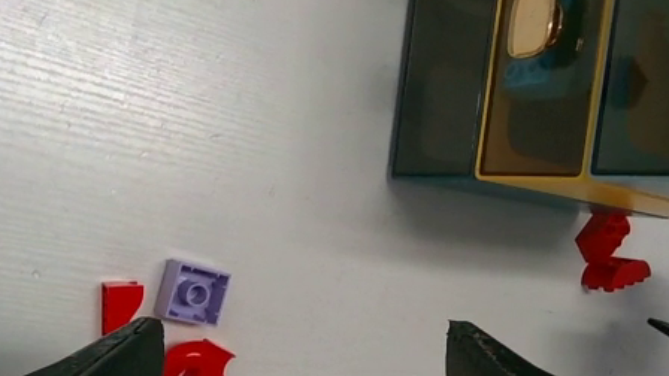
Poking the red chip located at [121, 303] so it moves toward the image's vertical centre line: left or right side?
Left.
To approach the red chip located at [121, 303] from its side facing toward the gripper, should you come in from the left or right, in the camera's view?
Right.
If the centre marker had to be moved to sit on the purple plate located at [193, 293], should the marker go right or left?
Left.
